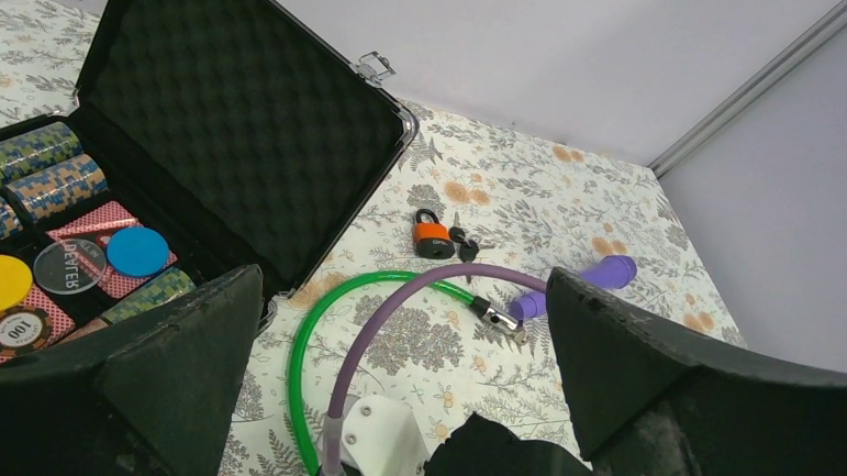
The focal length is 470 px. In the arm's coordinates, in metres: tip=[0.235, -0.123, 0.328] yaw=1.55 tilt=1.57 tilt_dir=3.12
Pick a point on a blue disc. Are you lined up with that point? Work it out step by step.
Blue disc: pixel (138, 247)
Spot straight below the gripper: (244, 475)
Gap right in the image ≈ -0.134 m
Gap up in the image ≈ 0.167 m
Image right, in the arm's axes = (cos(yaw), sin(yaw)) = (cos(1.55), sin(1.55)) = (0.021, 1.000)
Image up, in the arm's axes = (-sin(yaw), cos(yaw)) = (-1.000, 0.021)
Move = gap right × image right + gap up × image up = -0.134 × (0.021, 1.000) + 0.167 × (-1.000, 0.021) = (-0.170, -0.130) m
Goal = tip + move = (0.235, -0.123) + (-0.170, -0.130) = (0.065, -0.253) m
Length of the move = √((-0.170)² + (-0.130)²) = 0.214 m
Lined up (within 0.02 m)? 0.214 ≥ 0.02, so no
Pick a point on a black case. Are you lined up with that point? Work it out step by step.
Black case: pixel (238, 130)
Spot straight below the gripper: (244, 475)
Gap right in the image ≈ -0.078 m
Gap up in the image ≈ 0.250 m
Image right, in the arm's axes = (cos(yaw), sin(yaw)) = (cos(1.55), sin(1.55)) = (0.021, 1.000)
Image up, in the arm's axes = (-sin(yaw), cos(yaw)) = (-1.000, 0.021)
Move = gap right × image right + gap up × image up = -0.078 × (0.021, 1.000) + 0.250 × (-1.000, 0.021) = (-0.252, -0.073) m
Goal = tip + move = (0.235, -0.123) + (-0.252, -0.073) = (-0.017, -0.196) m
Length of the move = √((-0.252)² + (-0.073)²) = 0.262 m
Lined up (within 0.02 m)? 0.262 ≥ 0.02, so no
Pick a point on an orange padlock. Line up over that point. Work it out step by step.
Orange padlock: pixel (430, 234)
Spot straight below the gripper: (244, 475)
Gap right in the image ≈ 0.161 m
Gap up in the image ≈ 0.277 m
Image right, in the arm's axes = (cos(yaw), sin(yaw)) = (cos(1.55), sin(1.55)) = (0.021, 1.000)
Image up, in the arm's axes = (-sin(yaw), cos(yaw)) = (-1.000, 0.021)
Move = gap right × image right + gap up × image up = 0.161 × (0.021, 1.000) + 0.277 × (-1.000, 0.021) = (-0.274, 0.167) m
Goal = tip + move = (0.235, -0.123) + (-0.274, 0.167) = (-0.039, 0.044) m
Length of the move = √((-0.274)² + 0.167²) = 0.321 m
Lined up already (within 0.02 m)? 0.321 ≥ 0.02, so no
